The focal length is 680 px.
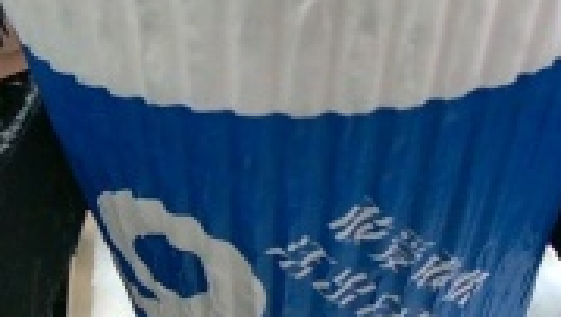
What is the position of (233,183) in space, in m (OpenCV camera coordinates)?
(-0.005, 0.002, 0.068)

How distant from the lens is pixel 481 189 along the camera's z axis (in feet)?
0.233

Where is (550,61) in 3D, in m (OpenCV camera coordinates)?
(0.025, -0.009, 0.064)

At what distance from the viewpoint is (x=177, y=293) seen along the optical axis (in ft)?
0.272

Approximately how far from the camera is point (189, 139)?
6.6cm

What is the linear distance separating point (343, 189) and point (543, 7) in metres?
0.024

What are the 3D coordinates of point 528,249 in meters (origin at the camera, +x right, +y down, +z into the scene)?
(0.030, 0.011, 0.085)

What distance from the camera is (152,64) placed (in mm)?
61

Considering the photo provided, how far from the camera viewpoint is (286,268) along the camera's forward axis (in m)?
0.075

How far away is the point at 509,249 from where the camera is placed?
81 millimetres

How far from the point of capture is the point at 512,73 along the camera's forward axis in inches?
2.45

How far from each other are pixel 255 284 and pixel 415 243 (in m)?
0.018

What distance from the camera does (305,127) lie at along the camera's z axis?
6.3 centimetres

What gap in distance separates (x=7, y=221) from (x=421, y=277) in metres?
0.047

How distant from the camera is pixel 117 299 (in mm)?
323

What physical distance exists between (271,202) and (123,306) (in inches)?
10.57
